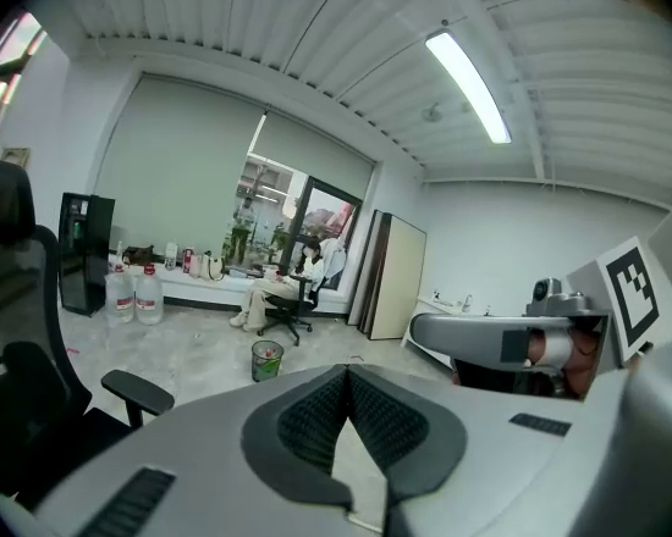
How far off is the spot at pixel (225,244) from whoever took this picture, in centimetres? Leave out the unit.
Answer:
219.8
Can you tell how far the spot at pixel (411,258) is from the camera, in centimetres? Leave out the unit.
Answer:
287.5
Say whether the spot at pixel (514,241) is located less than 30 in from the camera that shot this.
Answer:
no
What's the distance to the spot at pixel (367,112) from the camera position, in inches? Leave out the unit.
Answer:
82.7
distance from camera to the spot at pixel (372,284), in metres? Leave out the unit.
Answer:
2.718
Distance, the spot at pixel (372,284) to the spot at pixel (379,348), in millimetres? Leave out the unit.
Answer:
926
